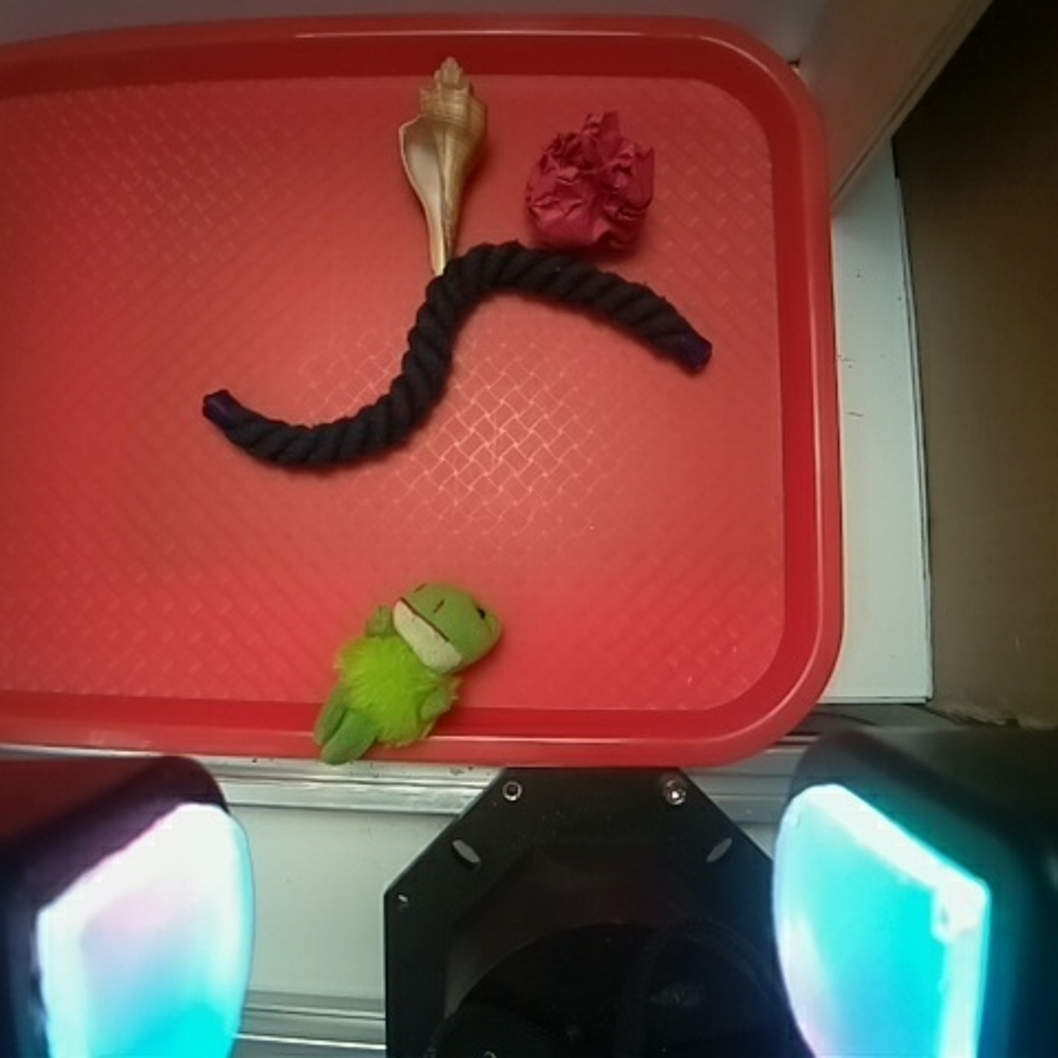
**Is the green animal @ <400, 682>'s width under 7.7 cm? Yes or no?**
Yes

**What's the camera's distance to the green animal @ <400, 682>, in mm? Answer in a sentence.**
The camera sees the green animal @ <400, 682> at a depth of 249 mm.

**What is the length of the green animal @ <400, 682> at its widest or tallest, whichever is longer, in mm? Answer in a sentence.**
The physical length of the green animal @ <400, 682> comes to roughly 75 mm.

